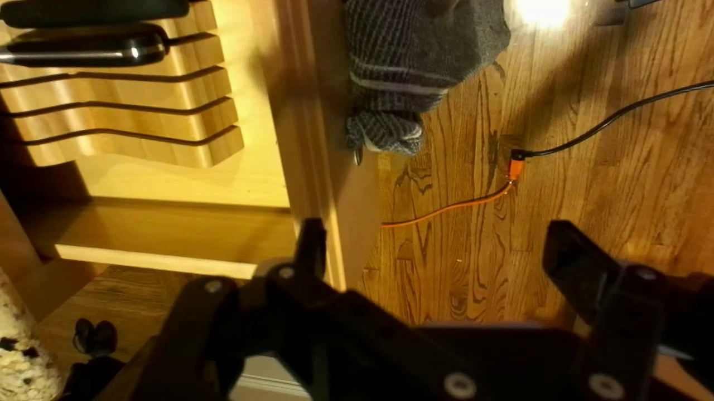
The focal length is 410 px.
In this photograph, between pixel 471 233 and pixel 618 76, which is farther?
pixel 471 233

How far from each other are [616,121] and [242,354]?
3.819 ft

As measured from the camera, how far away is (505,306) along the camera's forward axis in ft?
4.468

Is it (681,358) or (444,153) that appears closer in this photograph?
(681,358)

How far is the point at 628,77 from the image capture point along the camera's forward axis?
97.9 centimetres

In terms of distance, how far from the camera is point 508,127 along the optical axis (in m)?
1.099

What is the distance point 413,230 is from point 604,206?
54.4 cm

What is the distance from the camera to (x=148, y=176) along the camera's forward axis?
1.205 feet

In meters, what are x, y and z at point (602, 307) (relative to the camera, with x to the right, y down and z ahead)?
(0.056, 0.024, 0.094)

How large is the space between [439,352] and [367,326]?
17 mm

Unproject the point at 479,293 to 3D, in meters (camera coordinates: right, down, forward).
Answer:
(0.404, 0.304, 1.361)

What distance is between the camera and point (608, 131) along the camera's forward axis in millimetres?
1043

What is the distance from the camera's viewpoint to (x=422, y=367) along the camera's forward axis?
7.3cm

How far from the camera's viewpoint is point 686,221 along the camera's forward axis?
110.0 centimetres

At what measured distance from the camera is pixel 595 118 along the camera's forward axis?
103.7cm

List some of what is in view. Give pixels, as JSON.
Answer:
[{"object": "dark grey woven towel", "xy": [413, 67]}, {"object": "slotted light-wood knife block", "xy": [140, 122]}]

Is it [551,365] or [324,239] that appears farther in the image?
[324,239]

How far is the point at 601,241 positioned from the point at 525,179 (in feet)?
0.965
